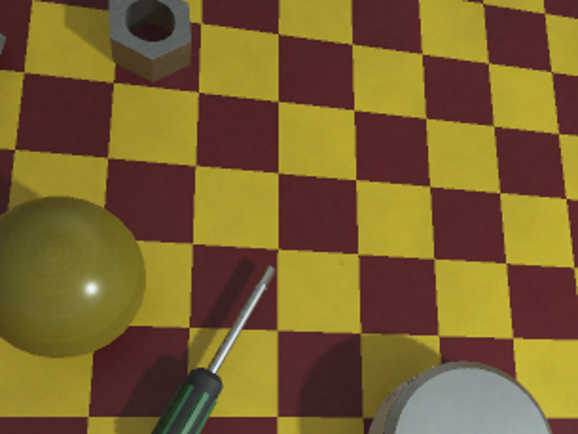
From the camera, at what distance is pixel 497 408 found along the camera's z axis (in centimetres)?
31.0

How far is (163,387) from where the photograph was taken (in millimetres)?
324

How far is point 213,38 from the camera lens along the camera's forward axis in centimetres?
39.9

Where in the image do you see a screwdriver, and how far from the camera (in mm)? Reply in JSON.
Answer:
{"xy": [199, 391], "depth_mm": 309}

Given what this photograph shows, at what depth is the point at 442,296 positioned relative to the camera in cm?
36.4

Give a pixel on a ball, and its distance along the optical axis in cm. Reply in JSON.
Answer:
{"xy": [57, 277], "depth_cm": 27.0}

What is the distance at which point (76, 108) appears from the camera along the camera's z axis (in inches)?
14.55

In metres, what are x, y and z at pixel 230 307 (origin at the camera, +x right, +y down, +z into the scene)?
(-0.028, 0.044, 0.344)

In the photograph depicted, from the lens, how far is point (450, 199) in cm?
38.7

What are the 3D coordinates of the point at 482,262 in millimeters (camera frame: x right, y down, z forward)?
(105, 25, 376)

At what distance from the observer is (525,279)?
1.235 feet

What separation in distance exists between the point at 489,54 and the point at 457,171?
8.4cm

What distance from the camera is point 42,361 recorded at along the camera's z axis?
32.1cm
